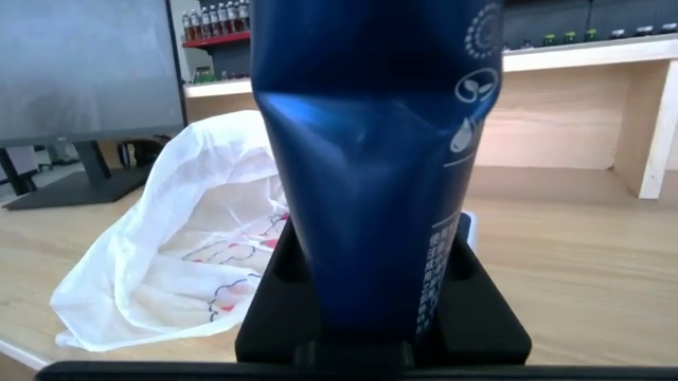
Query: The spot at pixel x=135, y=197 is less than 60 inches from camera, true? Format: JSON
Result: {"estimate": true}
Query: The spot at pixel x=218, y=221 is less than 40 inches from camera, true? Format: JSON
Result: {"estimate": true}
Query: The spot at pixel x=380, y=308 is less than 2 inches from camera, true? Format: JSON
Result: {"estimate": false}
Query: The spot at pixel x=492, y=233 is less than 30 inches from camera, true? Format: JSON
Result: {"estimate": true}
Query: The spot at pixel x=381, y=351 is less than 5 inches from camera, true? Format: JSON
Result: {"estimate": true}
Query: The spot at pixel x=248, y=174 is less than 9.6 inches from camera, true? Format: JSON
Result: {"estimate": false}
